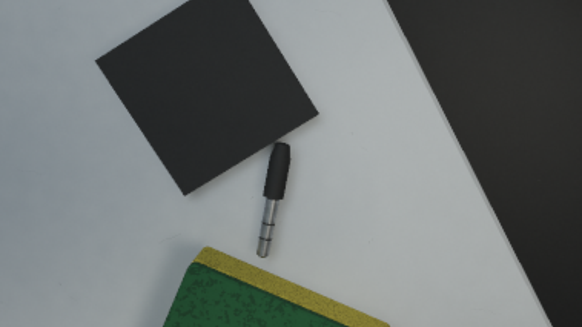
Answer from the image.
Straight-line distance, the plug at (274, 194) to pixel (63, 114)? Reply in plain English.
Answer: The distance is about 10.8 centimeters.
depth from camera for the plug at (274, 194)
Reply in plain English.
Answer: Maybe 33.5 centimeters.
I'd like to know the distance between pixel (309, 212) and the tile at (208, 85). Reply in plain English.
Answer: Roughly 7.7 centimeters.
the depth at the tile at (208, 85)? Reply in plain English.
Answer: About 33.3 centimeters from the camera.
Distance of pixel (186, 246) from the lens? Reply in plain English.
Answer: Pixel (186, 246) sits about 35.5 centimeters away.
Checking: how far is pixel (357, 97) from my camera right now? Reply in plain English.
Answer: About 33.2 centimeters.
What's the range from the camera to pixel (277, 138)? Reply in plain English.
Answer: It's roughly 33.4 centimeters from the lens.
